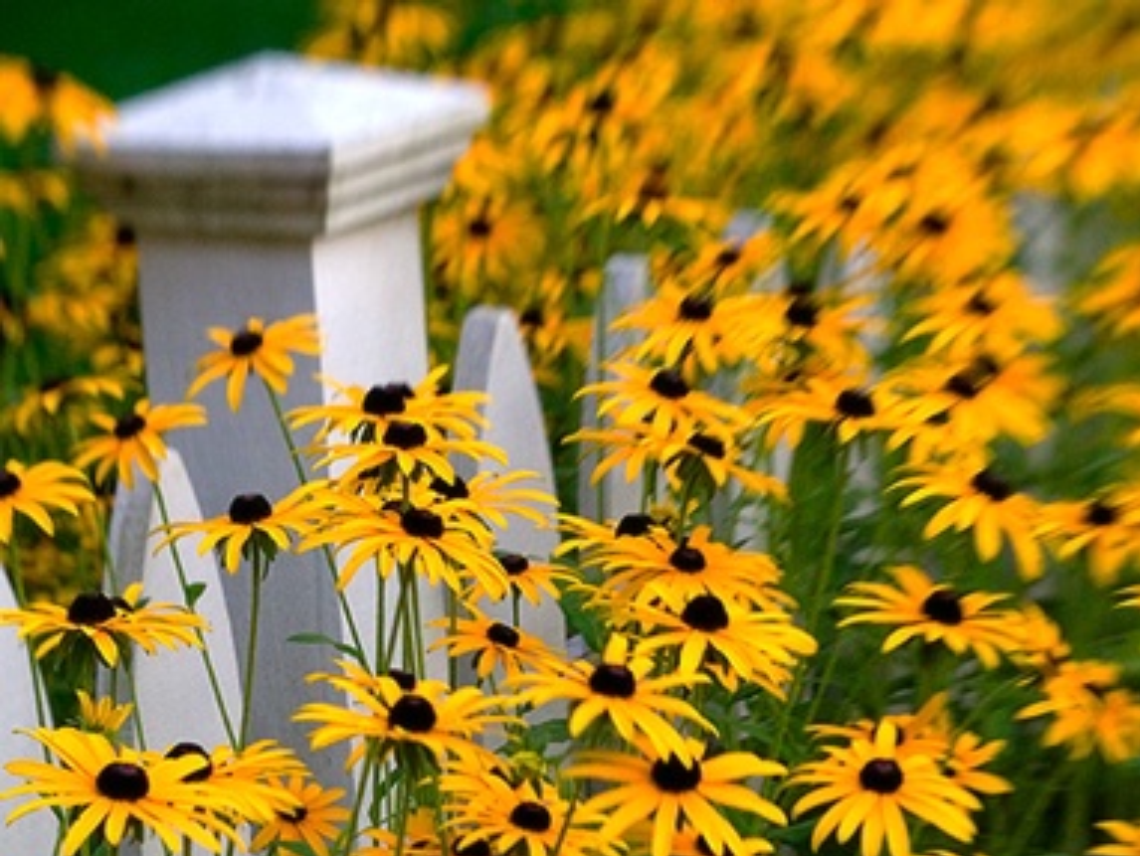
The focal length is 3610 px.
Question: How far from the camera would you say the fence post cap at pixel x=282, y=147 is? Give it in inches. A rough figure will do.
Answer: I'd say 54in.

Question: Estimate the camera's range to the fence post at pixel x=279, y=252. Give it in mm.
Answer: It's 1400mm away.

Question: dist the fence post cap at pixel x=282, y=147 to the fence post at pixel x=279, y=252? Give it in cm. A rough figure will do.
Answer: Close to 5cm.

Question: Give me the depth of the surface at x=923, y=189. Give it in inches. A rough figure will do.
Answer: 59in or so.

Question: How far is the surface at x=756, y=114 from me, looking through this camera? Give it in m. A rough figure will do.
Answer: The surface at x=756, y=114 sits about 1.83m away.

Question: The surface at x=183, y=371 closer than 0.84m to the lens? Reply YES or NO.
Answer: NO

